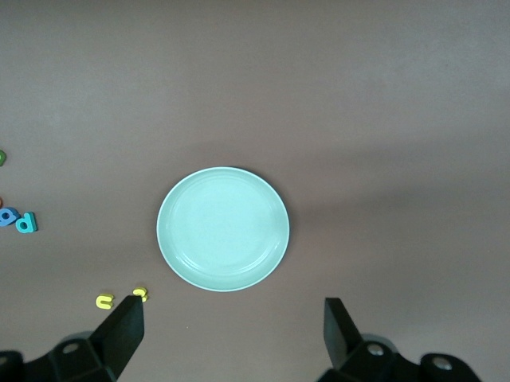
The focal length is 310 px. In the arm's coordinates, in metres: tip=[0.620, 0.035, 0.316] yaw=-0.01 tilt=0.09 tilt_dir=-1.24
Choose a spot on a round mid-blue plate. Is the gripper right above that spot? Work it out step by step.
Round mid-blue plate: at (224, 230)
Where the gripper would land: (241, 191)
Gap right in the picture ≈ -0.028 m
Gap up in the picture ≈ -0.063 m
Picture right, in the arm's axes = (cos(yaw), sin(yaw)) = (cos(-0.01), sin(-0.01)) = (1.000, -0.010)
Picture up, in the arm's axes = (-sin(yaw), cos(yaw)) = (0.010, 1.000)
Move = gap right * picture right + gap up * picture up = -0.028 * (1.000, -0.010) + (-0.063) * (0.010, 1.000) = (-0.029, -0.063) m
Goal = tip + move = (0.620, 0.035) + (-0.029, -0.063) = (0.591, -0.028) m
Distance to move = sqrt((-0.029)^2 + (-0.063)^2) = 0.069 m
Lined up (within 0.02 m)? 0.069 >= 0.02, so no
